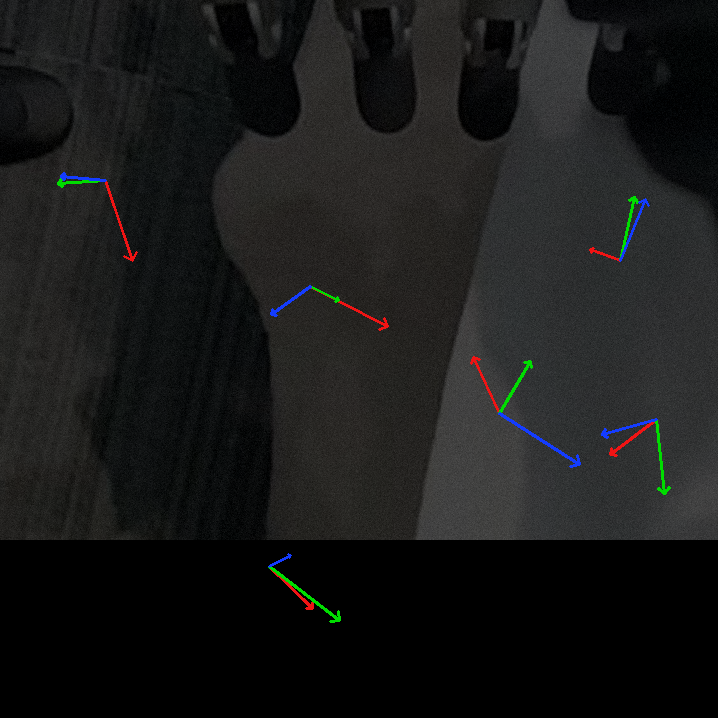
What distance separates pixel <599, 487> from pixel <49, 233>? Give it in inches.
19.4
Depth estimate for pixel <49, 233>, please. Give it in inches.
22.8
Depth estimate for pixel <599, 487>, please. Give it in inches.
7.1
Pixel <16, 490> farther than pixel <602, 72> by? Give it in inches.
17.8
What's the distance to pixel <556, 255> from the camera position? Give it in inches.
6.7
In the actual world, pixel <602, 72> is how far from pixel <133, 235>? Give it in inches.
19.4
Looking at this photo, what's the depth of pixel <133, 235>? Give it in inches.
23.4
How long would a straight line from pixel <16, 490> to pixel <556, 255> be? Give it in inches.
21.4
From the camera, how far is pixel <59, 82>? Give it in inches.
21.3
